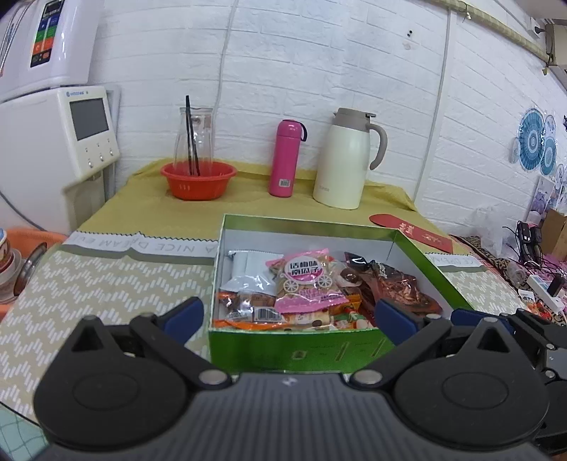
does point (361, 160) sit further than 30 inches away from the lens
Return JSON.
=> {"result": false}
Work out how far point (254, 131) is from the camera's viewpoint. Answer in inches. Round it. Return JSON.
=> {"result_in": 26}
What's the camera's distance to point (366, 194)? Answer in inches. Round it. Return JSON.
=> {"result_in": 31}
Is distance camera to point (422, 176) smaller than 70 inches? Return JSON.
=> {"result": true}
